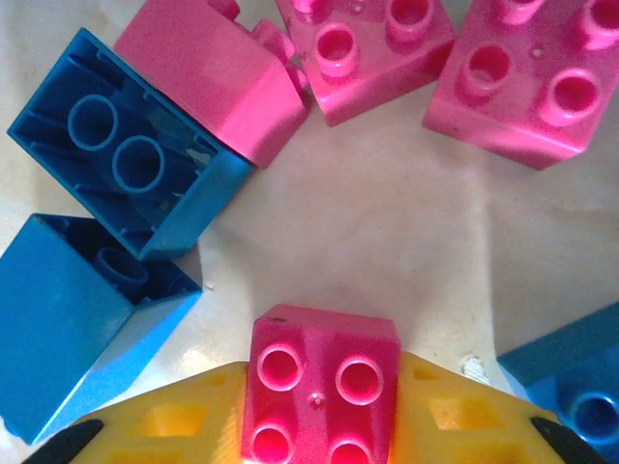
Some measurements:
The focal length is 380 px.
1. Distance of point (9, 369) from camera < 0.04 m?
no
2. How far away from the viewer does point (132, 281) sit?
approx. 0.081 m
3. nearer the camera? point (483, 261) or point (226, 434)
point (226, 434)
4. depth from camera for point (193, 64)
approx. 0.074 m
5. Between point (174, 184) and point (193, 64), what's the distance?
approx. 0.028 m
